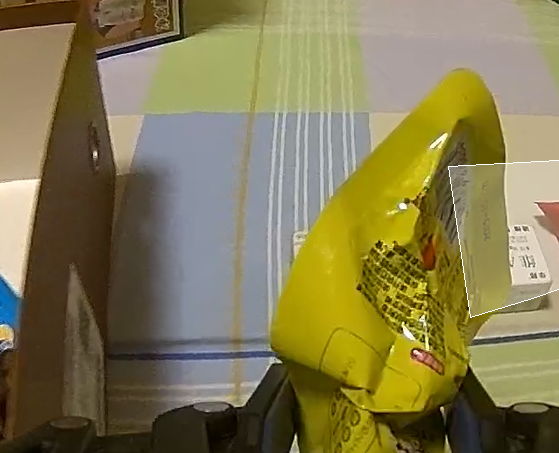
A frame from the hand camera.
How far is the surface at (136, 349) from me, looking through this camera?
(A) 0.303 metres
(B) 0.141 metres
A
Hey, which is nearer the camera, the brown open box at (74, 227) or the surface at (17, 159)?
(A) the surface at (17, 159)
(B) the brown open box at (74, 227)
B
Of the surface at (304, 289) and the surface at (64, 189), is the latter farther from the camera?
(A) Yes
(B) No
A
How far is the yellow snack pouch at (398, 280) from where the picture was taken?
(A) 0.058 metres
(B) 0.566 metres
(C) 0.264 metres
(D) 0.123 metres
D
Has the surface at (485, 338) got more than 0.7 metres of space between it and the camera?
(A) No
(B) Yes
A
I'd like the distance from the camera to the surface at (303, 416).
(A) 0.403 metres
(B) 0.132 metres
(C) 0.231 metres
B
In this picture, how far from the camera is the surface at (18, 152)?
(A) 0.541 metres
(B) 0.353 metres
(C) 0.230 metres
B
